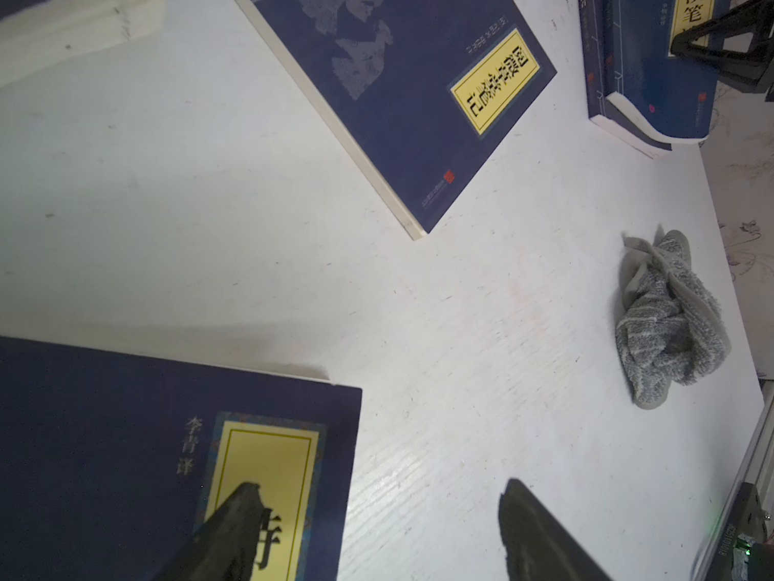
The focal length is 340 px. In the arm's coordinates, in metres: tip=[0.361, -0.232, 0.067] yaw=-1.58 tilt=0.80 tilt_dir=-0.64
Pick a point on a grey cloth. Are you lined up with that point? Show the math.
Grey cloth: at (673, 344)
Going straight down, the gripper lands at: (343, 470)
Gap right in the picture ≈ 0.289 m
Gap up in the picture ≈ 0.045 m
Picture right, in the arm's axes = (cos(yaw), sin(yaw)) = (cos(-1.58), sin(-1.58)) = (-0.009, -1.000)
Picture up, in the arm's axes = (-sin(yaw), cos(yaw)) = (1.000, -0.009)
Move = gap right × picture right + gap up × picture up = 0.289 × (-0.009, -1.000) + 0.045 × (1.000, -0.009) = (0.042, -0.289) m
Goal = tip + move = (0.361, -0.232) + (0.042, -0.289) = (0.403, -0.521) m
Distance to move = √(0.042² + (-0.289)²) = 0.292 m
Lined up (within 0.02 m)? 0.292 ≥ 0.02, so no
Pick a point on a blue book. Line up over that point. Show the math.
Blue book: at (663, 88)
Going straight down, the gripper lands at: (343, 470)
Gap right in the picture ≈ 0.343 m
Gap up in the picture ≈ 0.281 m
Picture right, in the arm's axes = (cos(yaw), sin(yaw)) = (cos(-1.58), sin(-1.58)) = (-0.009, -1.000)
Picture up, in the arm's axes = (-sin(yaw), cos(yaw)) = (1.000, -0.009)
Move = gap right × picture right + gap up × picture up = 0.343 × (-0.009, -1.000) + 0.281 × (1.000, -0.009) = (0.278, -0.346) m
Goal = tip + move = (0.361, -0.232) + (0.278, -0.346) = (0.639, -0.578) m
Distance to move = √(0.278² + (-0.346)²) = 0.444 m
Lined up already (within 0.02 m)? 0.444 ≥ 0.02, so no
